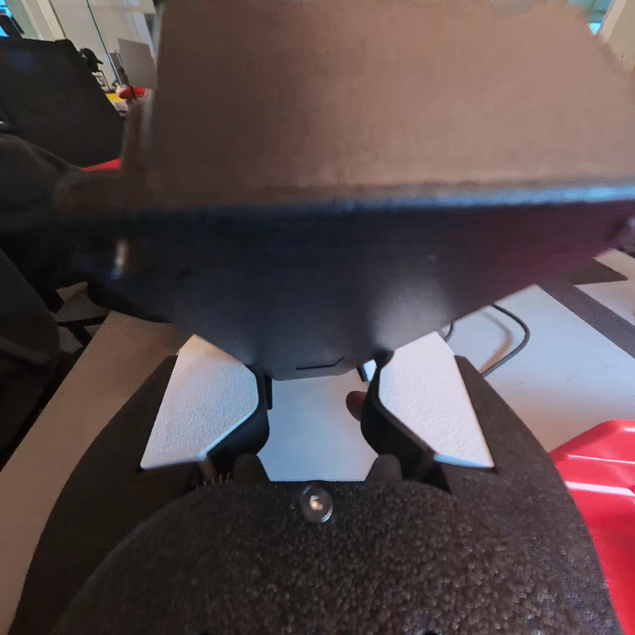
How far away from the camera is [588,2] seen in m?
3.519

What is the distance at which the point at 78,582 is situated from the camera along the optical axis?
0.043 metres

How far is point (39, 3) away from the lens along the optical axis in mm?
3918

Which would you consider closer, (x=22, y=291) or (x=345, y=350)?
(x=345, y=350)

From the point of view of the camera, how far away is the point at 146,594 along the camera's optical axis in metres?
0.040

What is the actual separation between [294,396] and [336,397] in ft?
0.124

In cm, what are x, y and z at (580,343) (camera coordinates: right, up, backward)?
(28.0, -2.7, -28.3)

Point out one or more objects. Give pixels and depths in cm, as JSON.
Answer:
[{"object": "hub", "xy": [310, 291], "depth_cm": 4.4}]

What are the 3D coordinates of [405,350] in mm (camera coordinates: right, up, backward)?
(30, -11, -92)

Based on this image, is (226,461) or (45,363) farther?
(45,363)

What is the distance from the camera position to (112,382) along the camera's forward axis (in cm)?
25.3

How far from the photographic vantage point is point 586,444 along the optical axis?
0.385 ft

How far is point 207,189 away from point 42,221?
392mm

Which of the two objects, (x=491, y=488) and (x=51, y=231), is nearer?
(x=491, y=488)

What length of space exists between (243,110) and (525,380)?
0.309m

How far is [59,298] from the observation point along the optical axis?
1.517ft

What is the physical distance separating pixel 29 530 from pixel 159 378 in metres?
0.199

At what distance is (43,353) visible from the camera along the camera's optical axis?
0.250m
